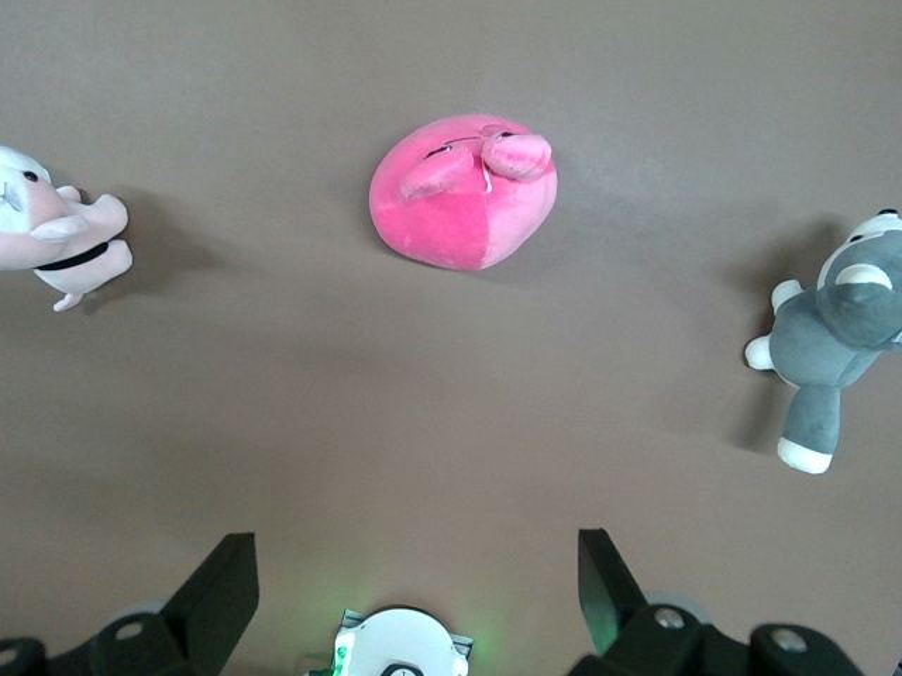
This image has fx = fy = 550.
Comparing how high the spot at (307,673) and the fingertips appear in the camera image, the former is lower.
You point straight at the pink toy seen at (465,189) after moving 24mm right and 155mm up.
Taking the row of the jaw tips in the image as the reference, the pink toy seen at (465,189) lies above it.
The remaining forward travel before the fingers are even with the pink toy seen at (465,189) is 335mm.
